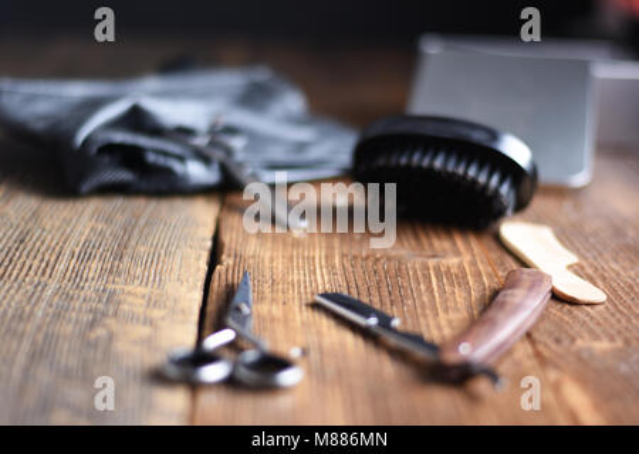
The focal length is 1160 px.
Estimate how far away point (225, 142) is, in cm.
92.8
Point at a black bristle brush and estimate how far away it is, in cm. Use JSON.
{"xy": [448, 168], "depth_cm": 78.2}
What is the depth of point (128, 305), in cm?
67.7
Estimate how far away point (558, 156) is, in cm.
95.5
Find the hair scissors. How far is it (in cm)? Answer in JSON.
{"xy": [243, 363], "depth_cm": 60.3}
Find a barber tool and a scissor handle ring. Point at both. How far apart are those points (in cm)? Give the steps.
Barber tool: at (472, 339), depth ≈ 62.0 cm
Scissor handle ring: at (196, 366), depth ≈ 60.3 cm
Gap in the image plane ≈ 14.7 cm
Depth gap = 62.0 − 60.3 = 1.7 cm
Total distance = √(gap in the image plane² + depth gap²) = √(14.7² + 1.7²) = 14.8 cm
